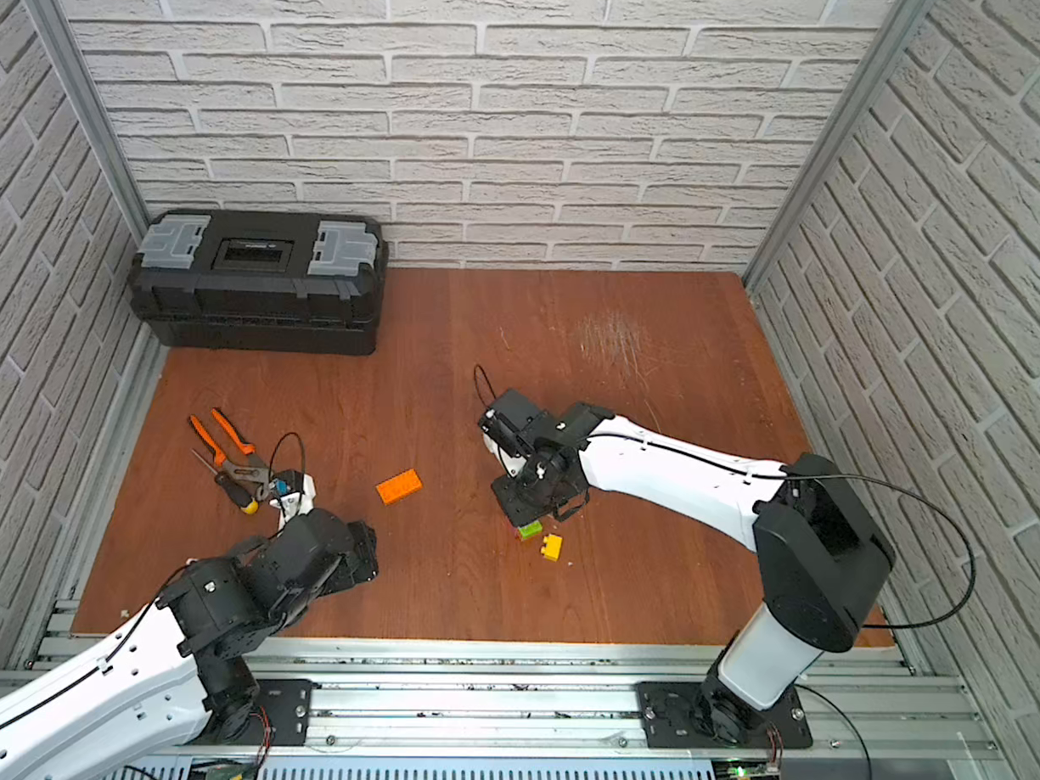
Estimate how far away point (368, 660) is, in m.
0.823
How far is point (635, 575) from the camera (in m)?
0.869
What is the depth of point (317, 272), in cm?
99.2
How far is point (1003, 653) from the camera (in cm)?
72.4
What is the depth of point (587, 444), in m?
0.609
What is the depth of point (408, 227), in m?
1.179
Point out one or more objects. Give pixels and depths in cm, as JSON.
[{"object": "orange lego brick", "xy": [407, 482], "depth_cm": 94.7}, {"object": "black plastic toolbox", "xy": [263, 280], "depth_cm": 98.4}]
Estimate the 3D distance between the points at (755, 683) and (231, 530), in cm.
69.0
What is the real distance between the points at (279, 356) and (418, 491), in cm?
35.8
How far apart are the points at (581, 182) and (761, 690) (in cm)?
80.2
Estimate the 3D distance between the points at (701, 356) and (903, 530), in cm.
38.9
